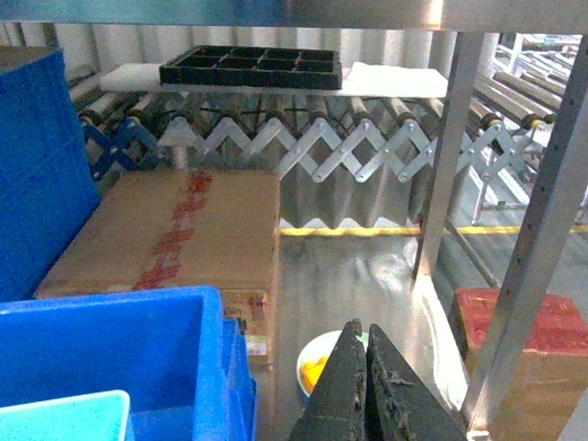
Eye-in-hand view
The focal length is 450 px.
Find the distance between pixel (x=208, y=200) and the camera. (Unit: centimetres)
Close to 99.0 cm.
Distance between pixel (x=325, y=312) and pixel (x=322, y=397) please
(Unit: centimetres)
Somewhere around 89.1 cm.
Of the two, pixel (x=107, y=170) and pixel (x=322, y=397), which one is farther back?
My answer is pixel (x=107, y=170).
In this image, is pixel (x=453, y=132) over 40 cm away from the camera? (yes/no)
Yes.
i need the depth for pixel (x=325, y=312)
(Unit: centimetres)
94.7 cm or so.
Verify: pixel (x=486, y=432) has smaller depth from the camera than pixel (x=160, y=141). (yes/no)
Yes.
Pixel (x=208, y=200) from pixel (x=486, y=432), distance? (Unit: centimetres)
~69.7 cm
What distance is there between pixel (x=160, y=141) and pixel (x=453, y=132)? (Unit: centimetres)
That's roughly 67.1 cm.
